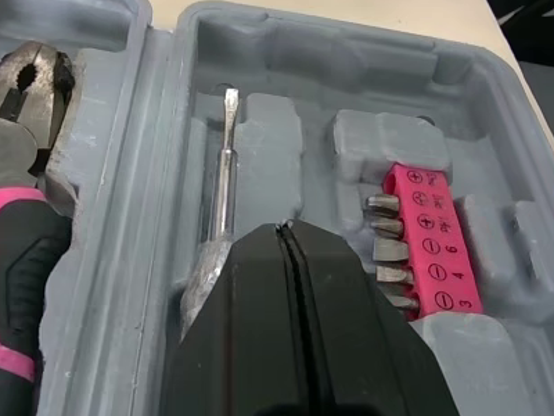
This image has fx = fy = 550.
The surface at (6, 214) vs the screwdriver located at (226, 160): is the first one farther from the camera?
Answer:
no
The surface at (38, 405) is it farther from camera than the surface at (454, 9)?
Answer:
no
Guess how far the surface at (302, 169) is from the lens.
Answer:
6.4 inches
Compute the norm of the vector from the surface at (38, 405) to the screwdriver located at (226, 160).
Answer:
3.0 inches
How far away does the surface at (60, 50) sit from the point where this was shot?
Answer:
6.9 inches
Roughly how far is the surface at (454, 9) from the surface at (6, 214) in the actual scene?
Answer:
8.8 inches
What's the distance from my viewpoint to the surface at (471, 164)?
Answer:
7.0 inches
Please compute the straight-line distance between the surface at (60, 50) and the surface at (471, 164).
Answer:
5.5 inches
